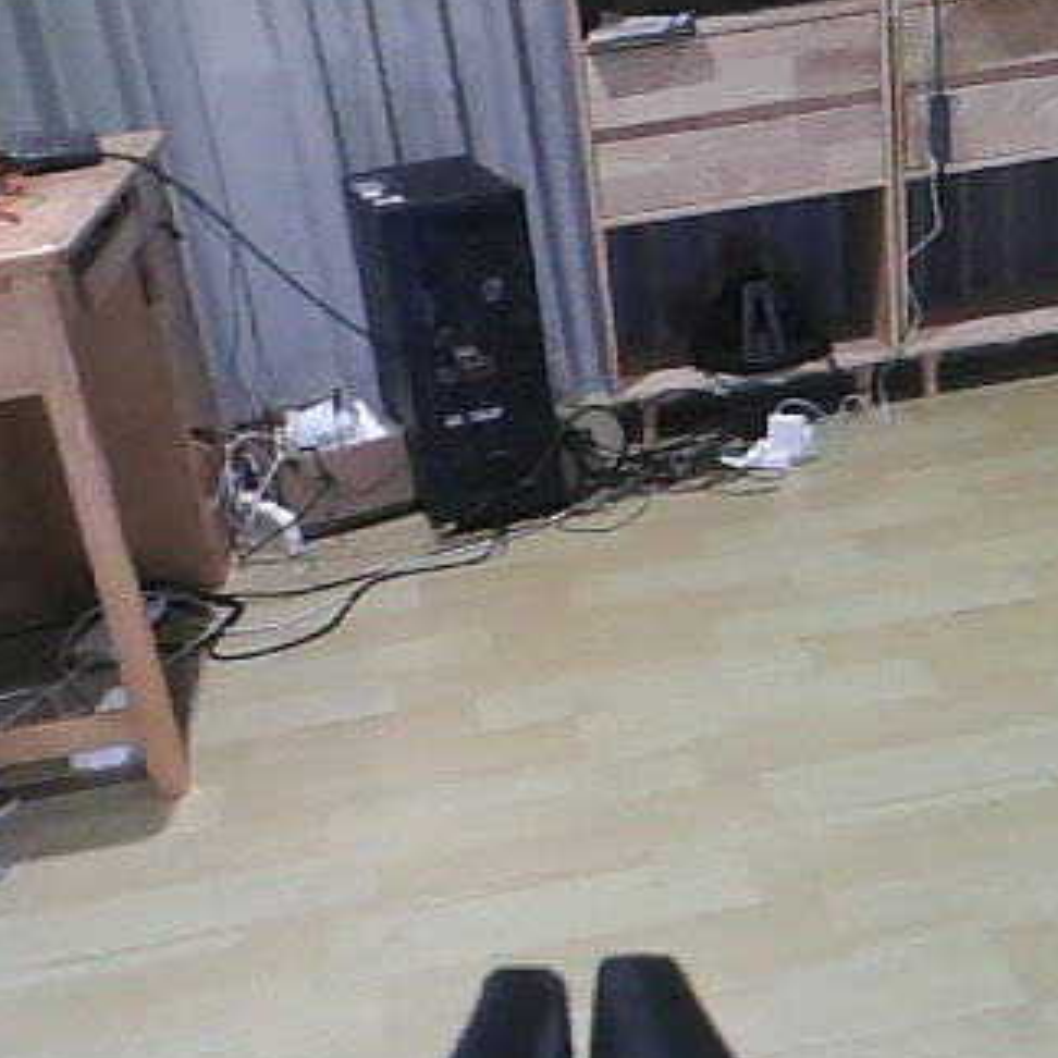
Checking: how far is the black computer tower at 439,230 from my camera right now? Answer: Maybe 270.0 centimeters.
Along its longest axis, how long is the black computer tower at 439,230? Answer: Looks like 67.8 centimeters.
